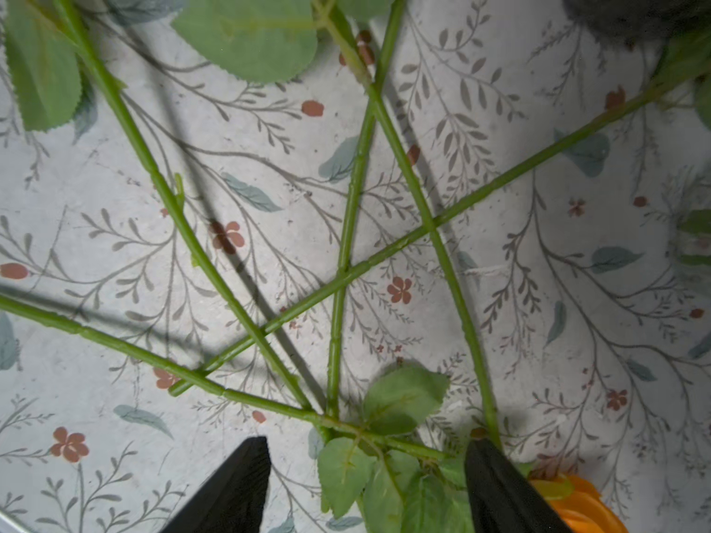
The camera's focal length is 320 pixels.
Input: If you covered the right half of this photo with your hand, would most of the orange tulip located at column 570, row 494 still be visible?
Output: no
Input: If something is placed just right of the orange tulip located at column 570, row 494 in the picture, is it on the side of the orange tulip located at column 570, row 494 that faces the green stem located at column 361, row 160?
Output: no
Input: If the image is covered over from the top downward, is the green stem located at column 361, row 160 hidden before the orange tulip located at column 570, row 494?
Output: yes
